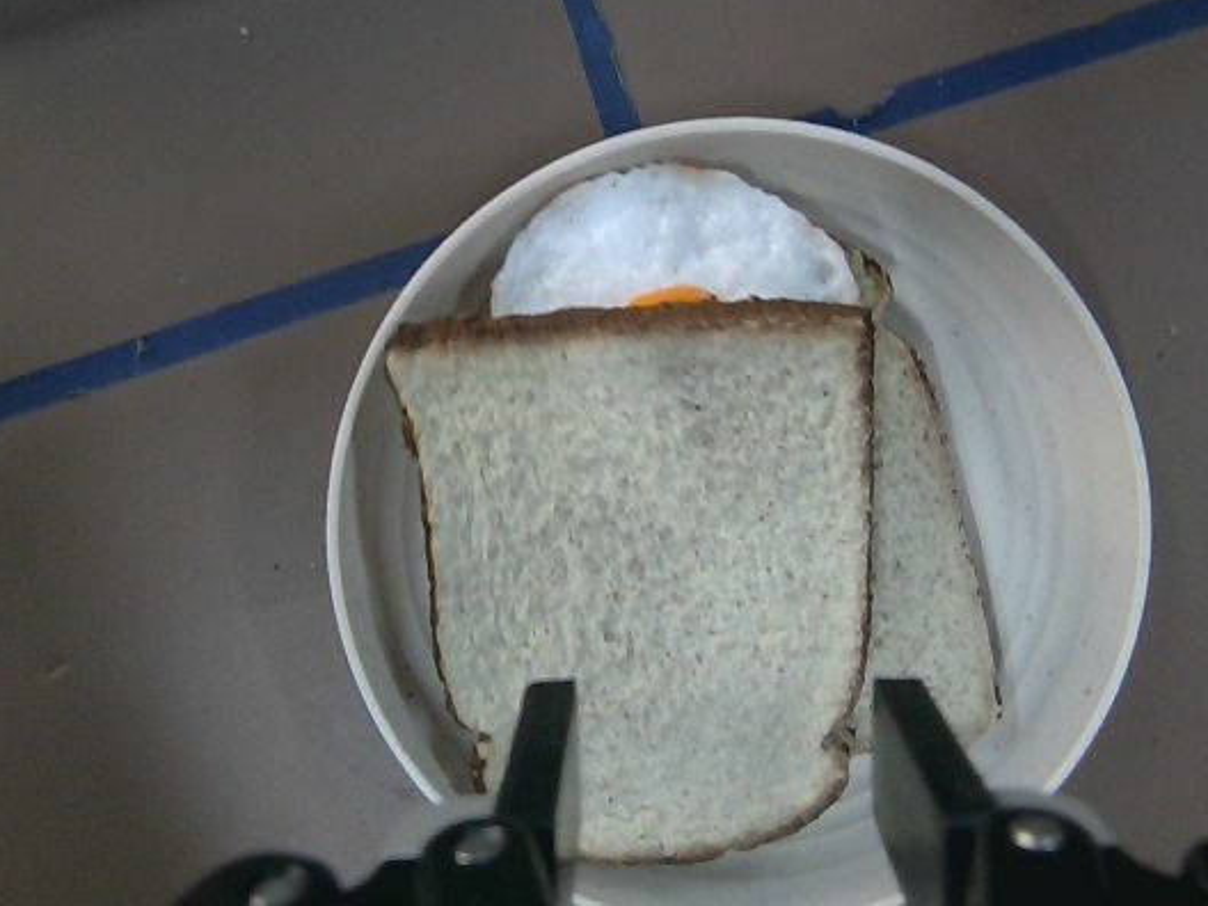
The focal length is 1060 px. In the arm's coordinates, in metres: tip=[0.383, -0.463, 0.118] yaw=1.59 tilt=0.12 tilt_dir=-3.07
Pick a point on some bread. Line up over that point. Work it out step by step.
Bread: at (648, 472)
Going straight down, the gripper lands at: (700, 606)
Gap right in the picture: about -0.011 m
Gap up in the picture: about 0.033 m
Picture right, in the arm's axes = (cos(yaw), sin(yaw)) = (cos(1.59), sin(1.59)) = (-0.019, 1.000)
Picture up, in the arm's axes = (-sin(yaw), cos(yaw)) = (-1.000, -0.019)
Move = gap right * picture right + gap up * picture up = -0.011 * (-0.019, 1.000) + 0.033 * (-1.000, -0.019) = (-0.033, -0.012) m
New position = tip + move = (0.383, -0.463) + (-0.033, -0.012) = (0.350, -0.475) m
Length of the move = sqrt((-0.033)^2 + (-0.012)^2) = 0.035 m
Lined up to begin with (within 0.02 m)? 0.035 >= 0.02, so no
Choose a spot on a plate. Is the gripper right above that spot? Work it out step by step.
Plate: at (1035, 396)
Going straight down, the gripper lands at: (700, 606)
Gap right in the picture: about 0.087 m
Gap up in the picture: about 0.046 m
Picture right, in the arm's axes = (cos(yaw), sin(yaw)) = (cos(1.59), sin(1.59)) = (-0.019, 1.000)
Picture up, in the arm's axes = (-sin(yaw), cos(yaw)) = (-1.000, -0.019)
Move = gap right * picture right + gap up * picture up = 0.087 * (-0.019, 1.000) + 0.046 * (-1.000, -0.019) = (-0.048, 0.086) m
New position = tip + move = (0.383, -0.463) + (-0.048, 0.086) = (0.335, -0.377) m
Length of the move = sqrt((-0.048)^2 + 0.086^2) = 0.098 m
Lined up (within 0.02 m)? 0.098 >= 0.02, so no
